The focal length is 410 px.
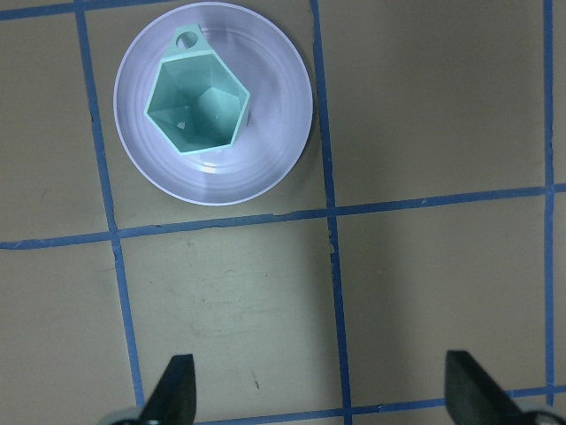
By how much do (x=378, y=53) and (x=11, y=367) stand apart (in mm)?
549

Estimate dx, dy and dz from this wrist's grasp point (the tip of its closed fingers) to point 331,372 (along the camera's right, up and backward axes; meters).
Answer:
(0.041, -0.129, -0.323)

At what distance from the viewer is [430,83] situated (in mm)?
438

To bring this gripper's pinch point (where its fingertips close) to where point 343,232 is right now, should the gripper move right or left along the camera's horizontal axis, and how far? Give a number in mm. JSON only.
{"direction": "right", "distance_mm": 53}

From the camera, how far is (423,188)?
0.453 metres

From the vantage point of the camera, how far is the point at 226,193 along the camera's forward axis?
43.9 centimetres

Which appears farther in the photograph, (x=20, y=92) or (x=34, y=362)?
(x=34, y=362)

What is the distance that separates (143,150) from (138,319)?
0.194 m

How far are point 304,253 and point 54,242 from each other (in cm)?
28.2

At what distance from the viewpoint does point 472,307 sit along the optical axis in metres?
0.472

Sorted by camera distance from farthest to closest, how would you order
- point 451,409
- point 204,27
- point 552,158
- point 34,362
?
point 34,362 > point 552,158 > point 204,27 > point 451,409

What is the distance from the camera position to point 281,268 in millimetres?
466

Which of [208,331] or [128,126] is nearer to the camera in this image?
[128,126]

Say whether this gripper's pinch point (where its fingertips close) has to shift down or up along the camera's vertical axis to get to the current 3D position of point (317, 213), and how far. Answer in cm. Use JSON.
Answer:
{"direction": "up", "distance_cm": 5.8}

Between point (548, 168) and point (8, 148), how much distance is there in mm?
593

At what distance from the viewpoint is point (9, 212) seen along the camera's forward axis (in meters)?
0.456

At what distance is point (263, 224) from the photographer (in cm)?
45.9

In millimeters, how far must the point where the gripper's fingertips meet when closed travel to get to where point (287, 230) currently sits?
302

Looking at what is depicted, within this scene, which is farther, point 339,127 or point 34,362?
point 34,362

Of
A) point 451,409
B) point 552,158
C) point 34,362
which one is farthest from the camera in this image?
point 34,362

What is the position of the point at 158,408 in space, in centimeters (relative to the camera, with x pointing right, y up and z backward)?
(-3.5, -5.4, -11.3)

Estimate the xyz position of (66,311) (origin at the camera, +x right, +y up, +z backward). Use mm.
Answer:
(-252, -112, -472)

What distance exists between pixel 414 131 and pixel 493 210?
12.6cm

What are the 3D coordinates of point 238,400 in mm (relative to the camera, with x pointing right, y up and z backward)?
(-56, -222, -487)

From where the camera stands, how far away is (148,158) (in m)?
0.432

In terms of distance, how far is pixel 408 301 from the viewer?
0.471 metres

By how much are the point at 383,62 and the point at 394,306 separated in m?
0.271
